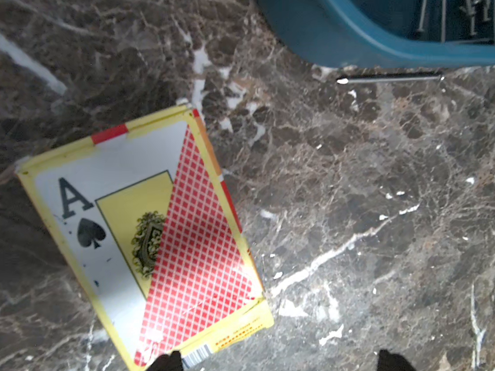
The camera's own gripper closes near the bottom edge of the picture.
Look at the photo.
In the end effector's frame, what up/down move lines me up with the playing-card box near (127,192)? 1.5 inches up.
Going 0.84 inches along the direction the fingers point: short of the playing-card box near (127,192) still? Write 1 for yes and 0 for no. 1
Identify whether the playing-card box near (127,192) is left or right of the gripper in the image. Left.
